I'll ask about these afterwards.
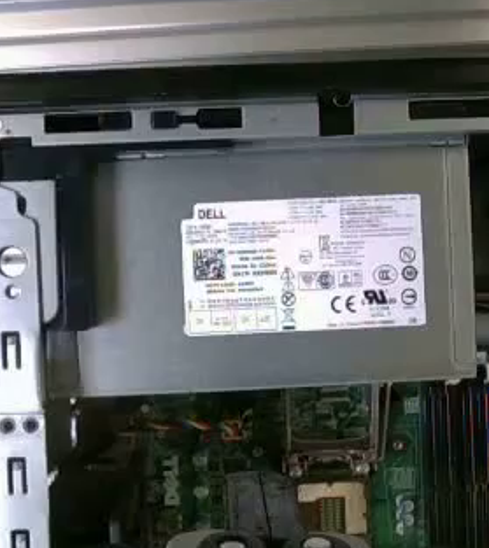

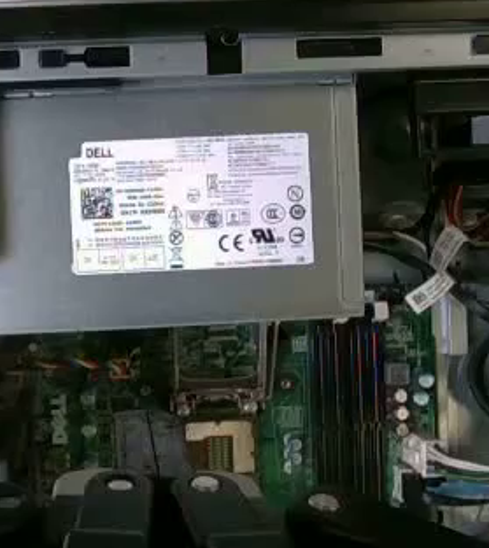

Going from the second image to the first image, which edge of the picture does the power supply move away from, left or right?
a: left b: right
a
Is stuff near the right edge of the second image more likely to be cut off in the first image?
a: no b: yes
b
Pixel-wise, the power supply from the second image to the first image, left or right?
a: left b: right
b
